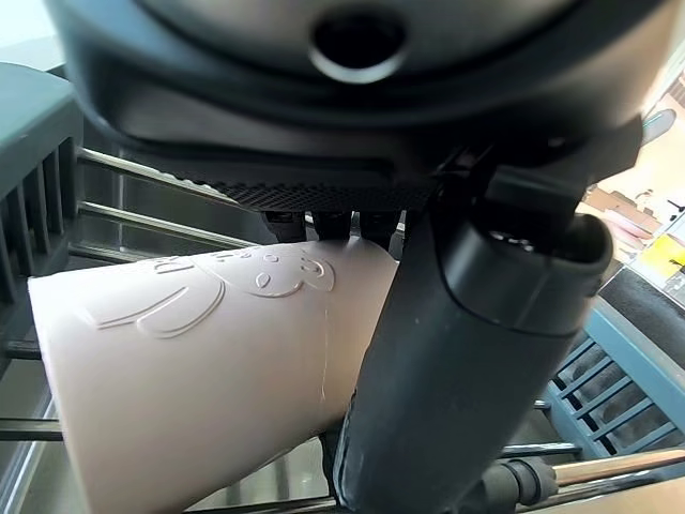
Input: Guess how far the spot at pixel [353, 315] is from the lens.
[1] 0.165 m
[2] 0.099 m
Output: 2
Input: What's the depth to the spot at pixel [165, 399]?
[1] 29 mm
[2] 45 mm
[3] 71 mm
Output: 3
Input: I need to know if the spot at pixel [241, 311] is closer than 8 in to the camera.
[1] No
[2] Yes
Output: 2
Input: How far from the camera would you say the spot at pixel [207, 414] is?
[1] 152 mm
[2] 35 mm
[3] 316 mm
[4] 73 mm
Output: 4
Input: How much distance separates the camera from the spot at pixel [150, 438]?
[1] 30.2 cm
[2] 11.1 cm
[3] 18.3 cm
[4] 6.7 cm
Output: 4
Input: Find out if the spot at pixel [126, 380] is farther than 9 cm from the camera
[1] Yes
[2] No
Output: 2
